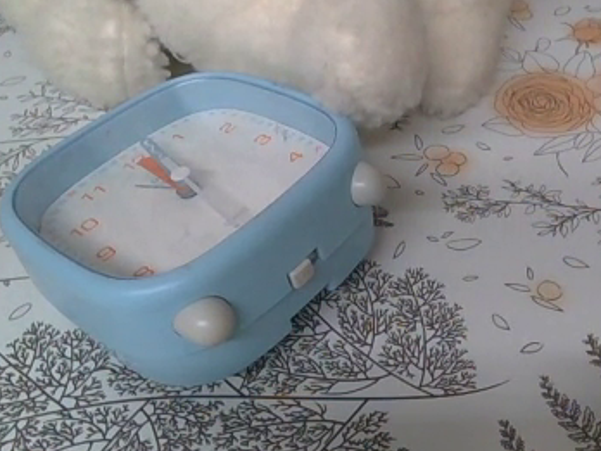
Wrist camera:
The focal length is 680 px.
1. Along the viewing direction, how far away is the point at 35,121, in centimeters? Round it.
30 cm
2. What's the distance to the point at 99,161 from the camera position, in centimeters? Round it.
22 cm
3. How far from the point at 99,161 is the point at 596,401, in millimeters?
165 mm
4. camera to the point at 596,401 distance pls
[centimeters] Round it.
17 cm
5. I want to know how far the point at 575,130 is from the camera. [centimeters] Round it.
24 cm
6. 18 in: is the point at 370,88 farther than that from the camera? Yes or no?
no
